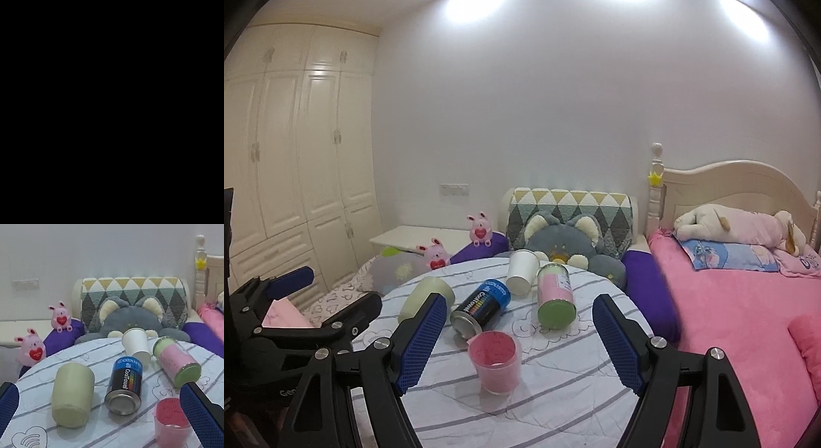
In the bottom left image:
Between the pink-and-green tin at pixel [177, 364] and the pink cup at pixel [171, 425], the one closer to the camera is the pink cup.
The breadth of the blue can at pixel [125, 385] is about 6 cm.
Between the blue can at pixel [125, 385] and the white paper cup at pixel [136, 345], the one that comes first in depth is the blue can.
